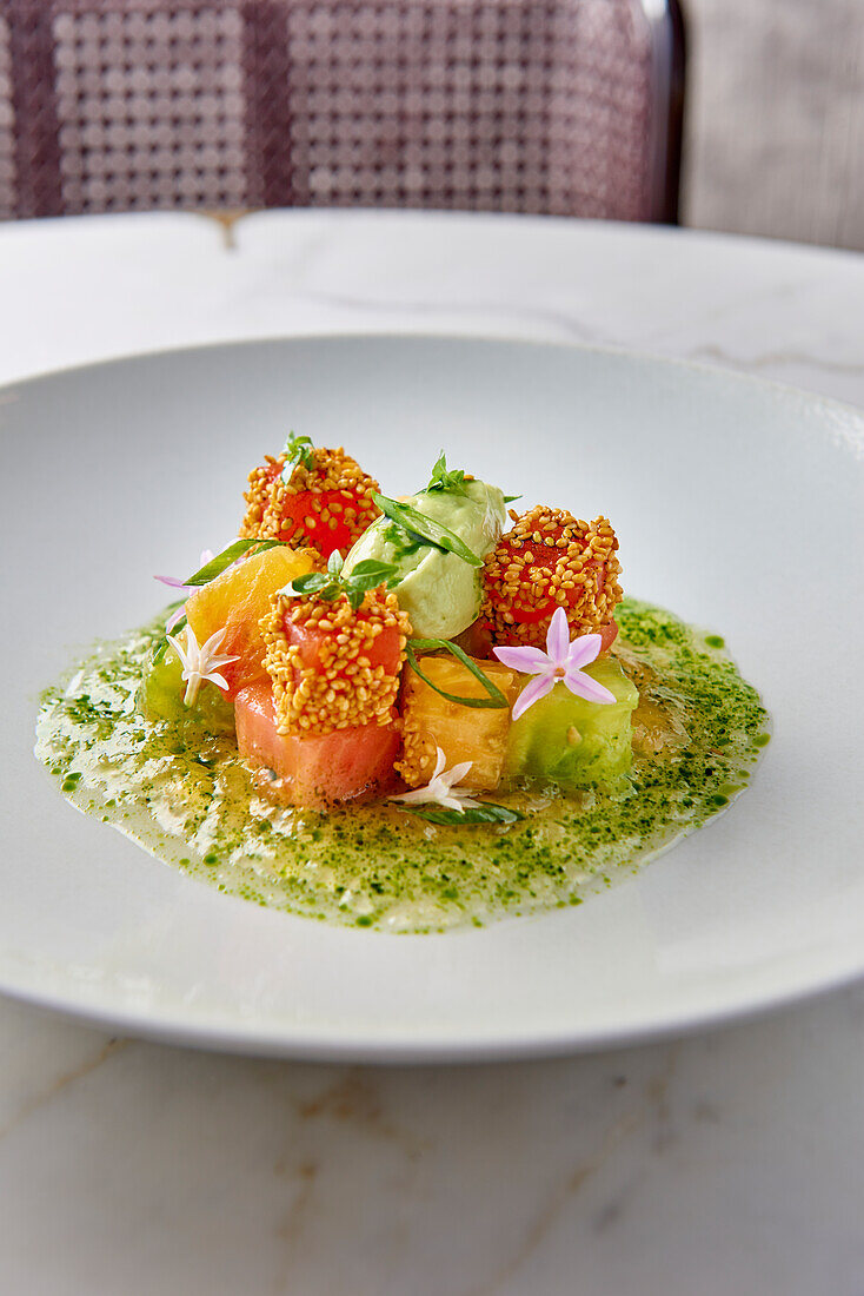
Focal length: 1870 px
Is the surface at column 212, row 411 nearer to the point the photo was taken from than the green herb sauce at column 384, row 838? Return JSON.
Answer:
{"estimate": false}
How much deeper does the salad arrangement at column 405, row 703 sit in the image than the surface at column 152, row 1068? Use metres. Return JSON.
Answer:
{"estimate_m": 0.064}
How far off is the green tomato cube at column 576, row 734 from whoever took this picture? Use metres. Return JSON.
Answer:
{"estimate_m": 0.386}
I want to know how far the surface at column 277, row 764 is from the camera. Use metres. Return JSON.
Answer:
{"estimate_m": 0.388}
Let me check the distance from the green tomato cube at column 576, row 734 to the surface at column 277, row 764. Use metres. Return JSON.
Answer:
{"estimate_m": 0.062}
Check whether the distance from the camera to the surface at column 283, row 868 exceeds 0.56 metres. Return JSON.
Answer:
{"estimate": false}
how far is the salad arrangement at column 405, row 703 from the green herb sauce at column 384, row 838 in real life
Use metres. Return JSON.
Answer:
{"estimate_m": 0.028}
